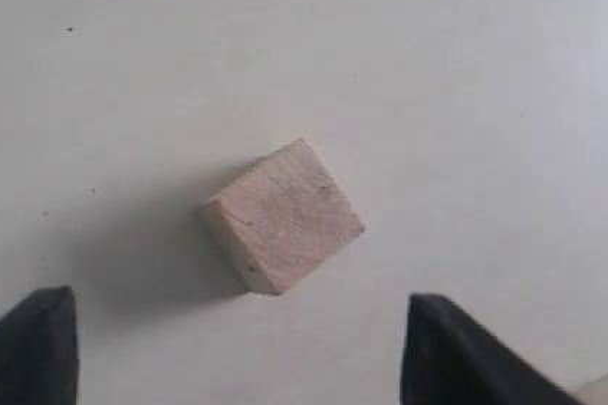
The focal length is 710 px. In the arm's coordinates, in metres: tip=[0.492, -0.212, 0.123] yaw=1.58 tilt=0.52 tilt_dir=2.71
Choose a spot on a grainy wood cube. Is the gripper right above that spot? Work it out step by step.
Grainy wood cube: at (283, 216)
Where the gripper would land: (150, 282)
Offset right in the image ≈ 0.039 m
Offset up in the image ≈ 0.024 m
Image right, in the arm's axes = (cos(yaw), sin(yaw)) = (cos(1.58), sin(1.58)) = (-0.009, 1.000)
Image up, in the arm's axes = (-sin(yaw), cos(yaw)) = (-1.000, -0.009)
Move = offset right * image right + offset up * image up = 0.039 * (-0.009, 1.000) + 0.024 * (-1.000, -0.009) = (-0.024, 0.039) m
Target = tip + move = (0.492, -0.212) + (-0.024, 0.039) = (0.468, -0.173) m
Distance to move = sqrt((-0.024)^2 + 0.039^2) = 0.046 m
Lined up (within 0.02 m)? 0.046 >= 0.02, so no
